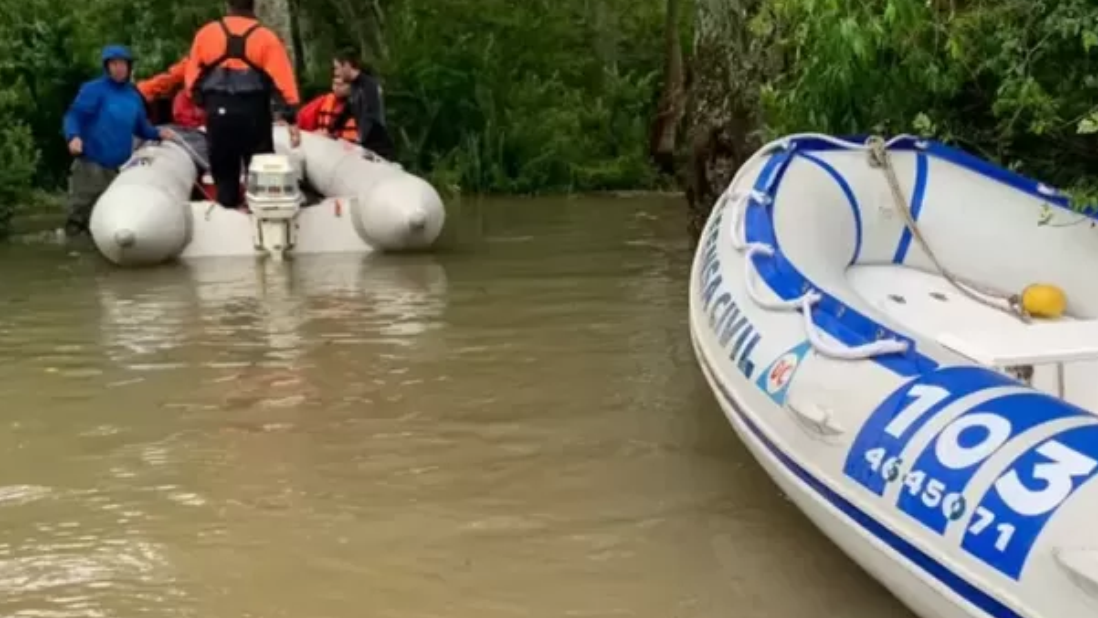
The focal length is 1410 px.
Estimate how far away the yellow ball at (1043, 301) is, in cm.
466.8
